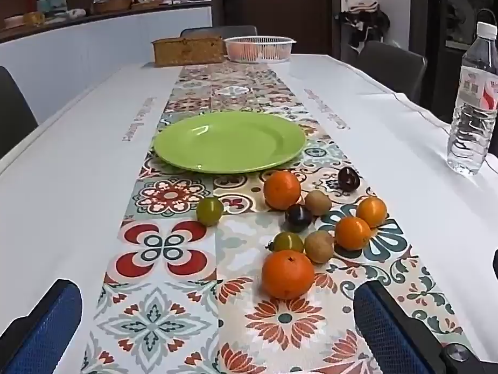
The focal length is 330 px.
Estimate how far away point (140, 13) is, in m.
1.88
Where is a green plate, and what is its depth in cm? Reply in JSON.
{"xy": [230, 140], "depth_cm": 50.2}
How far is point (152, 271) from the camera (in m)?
0.28
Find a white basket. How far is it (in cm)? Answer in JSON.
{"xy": [259, 47], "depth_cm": 109.9}
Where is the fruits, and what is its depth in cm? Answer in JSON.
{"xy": [307, 221], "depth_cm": 30.7}
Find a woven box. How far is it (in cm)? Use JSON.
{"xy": [188, 50], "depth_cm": 112.4}
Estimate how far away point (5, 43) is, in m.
1.12
